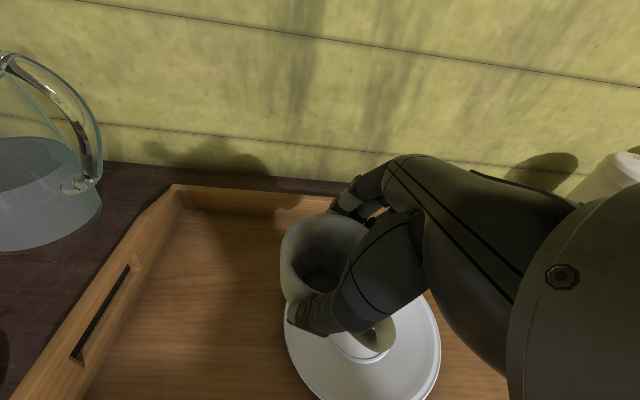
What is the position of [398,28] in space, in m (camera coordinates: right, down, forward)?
(0.093, -0.203, 0.295)

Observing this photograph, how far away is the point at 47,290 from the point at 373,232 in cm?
34.1

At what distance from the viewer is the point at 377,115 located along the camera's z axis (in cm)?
36.7

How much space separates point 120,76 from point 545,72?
55.9 cm

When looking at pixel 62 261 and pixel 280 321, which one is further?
pixel 62 261

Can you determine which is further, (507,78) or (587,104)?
(587,104)

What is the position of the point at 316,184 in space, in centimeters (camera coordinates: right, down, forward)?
(-0.6, -2.7, 42.9)

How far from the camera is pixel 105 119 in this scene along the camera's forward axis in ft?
1.183

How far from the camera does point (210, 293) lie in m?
0.258

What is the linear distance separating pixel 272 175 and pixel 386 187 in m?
0.352

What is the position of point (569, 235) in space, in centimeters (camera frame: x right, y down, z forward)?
(4.1, 0.6, 4.1)

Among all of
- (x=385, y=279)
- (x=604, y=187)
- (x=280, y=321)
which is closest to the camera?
(x=385, y=279)

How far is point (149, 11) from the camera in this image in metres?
0.279

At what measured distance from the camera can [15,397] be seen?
0.477 feet

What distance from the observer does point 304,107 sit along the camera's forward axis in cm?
35.6

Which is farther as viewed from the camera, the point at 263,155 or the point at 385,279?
the point at 263,155

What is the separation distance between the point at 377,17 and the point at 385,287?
32.1 cm

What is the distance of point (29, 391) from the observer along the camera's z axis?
0.485 ft

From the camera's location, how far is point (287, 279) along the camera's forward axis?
0.427ft

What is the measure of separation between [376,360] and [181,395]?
16.3 cm

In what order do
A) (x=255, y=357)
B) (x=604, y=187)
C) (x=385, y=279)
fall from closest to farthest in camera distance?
(x=385, y=279)
(x=255, y=357)
(x=604, y=187)

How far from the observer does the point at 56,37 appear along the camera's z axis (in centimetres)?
29.3

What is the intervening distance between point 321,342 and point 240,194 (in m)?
0.196
